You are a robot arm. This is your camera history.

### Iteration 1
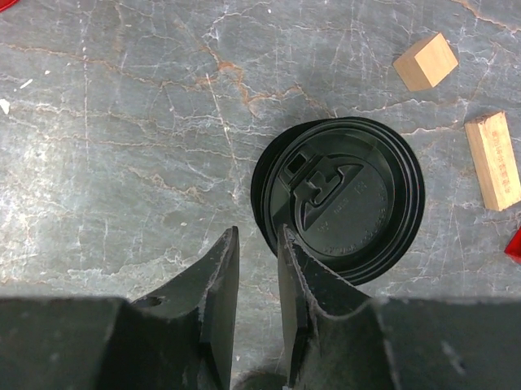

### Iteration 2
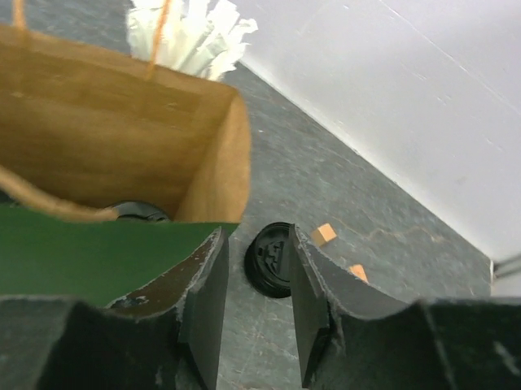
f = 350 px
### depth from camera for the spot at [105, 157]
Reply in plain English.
From where the picture was taken, the spot at [105, 157] is about 30.7 centimetres away.

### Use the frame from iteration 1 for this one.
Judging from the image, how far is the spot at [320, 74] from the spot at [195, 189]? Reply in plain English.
In the real scene, the spot at [320, 74] and the spot at [195, 189] are separated by 11.5 centimetres, point to point.

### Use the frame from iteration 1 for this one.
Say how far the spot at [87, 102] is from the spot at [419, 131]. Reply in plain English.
A straight line from the spot at [87, 102] to the spot at [419, 131] would be 22.9 centimetres long.

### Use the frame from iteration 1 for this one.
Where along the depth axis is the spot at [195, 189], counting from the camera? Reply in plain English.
From where the picture was taken, the spot at [195, 189] is about 23.1 centimetres away.

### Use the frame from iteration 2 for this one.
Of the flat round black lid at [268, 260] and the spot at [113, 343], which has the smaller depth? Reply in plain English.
In the comparison between the flat round black lid at [268, 260] and the spot at [113, 343], the closer to the camera is the spot at [113, 343].

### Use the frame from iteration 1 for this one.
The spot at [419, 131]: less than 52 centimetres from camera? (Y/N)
Y

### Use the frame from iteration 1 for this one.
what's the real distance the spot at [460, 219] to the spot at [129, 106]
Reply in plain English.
Straight-line distance, the spot at [460, 219] to the spot at [129, 106]: 26.4 centimetres.

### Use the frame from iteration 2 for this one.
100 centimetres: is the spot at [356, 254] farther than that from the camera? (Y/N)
N

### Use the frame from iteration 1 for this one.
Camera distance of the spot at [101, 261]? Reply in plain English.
The depth of the spot at [101, 261] is 22.5 centimetres.

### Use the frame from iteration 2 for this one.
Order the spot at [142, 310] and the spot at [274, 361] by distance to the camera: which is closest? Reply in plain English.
Out of the spot at [142, 310] and the spot at [274, 361], closest to the camera is the spot at [142, 310].

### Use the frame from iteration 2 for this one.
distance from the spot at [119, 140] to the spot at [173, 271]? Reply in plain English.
As the crow flies, the spot at [119, 140] to the spot at [173, 271] is 22.3 centimetres.

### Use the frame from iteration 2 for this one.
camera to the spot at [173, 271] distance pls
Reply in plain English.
The image puts the spot at [173, 271] at a depth of 9.8 centimetres.

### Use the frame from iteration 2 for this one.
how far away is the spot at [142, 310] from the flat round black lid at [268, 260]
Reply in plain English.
In the real scene, the flat round black lid at [268, 260] and the spot at [142, 310] are separated by 39.6 centimetres, point to point.

